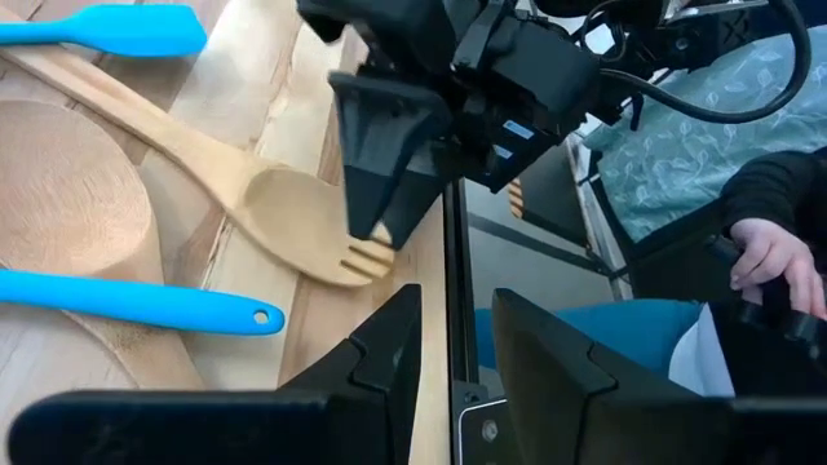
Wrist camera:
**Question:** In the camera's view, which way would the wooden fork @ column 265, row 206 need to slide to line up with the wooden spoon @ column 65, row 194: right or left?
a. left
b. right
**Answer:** a. left

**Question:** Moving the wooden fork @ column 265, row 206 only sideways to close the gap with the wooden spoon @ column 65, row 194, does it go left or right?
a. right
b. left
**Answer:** b. left

